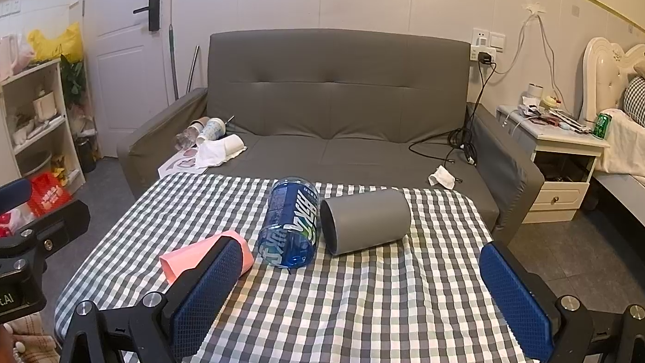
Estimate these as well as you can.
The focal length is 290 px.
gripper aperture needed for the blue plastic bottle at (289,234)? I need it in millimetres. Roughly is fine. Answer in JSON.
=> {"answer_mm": 62}
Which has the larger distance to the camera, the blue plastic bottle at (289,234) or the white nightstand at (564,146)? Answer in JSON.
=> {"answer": "white nightstand"}
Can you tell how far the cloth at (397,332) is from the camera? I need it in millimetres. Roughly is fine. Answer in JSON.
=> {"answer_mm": 251}
